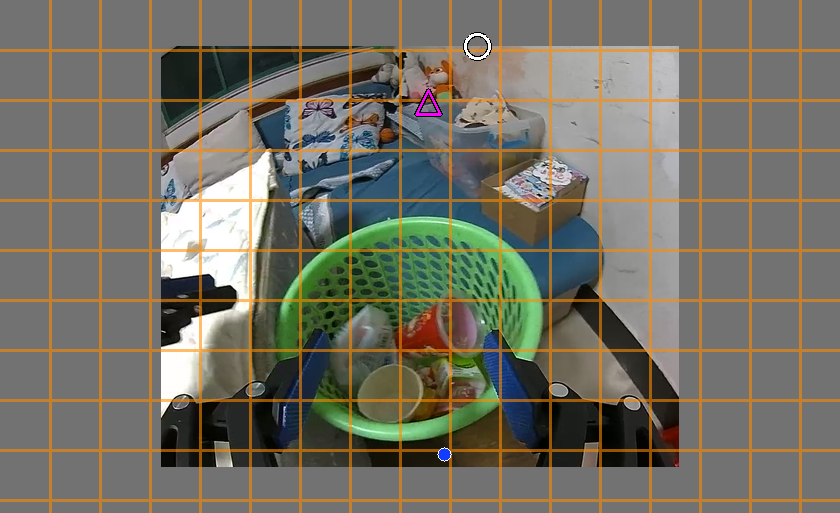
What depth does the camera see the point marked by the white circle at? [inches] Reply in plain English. 33.7 inches from the camera.
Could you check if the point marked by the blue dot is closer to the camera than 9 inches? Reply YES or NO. NO
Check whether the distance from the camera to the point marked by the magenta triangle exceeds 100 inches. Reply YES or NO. NO
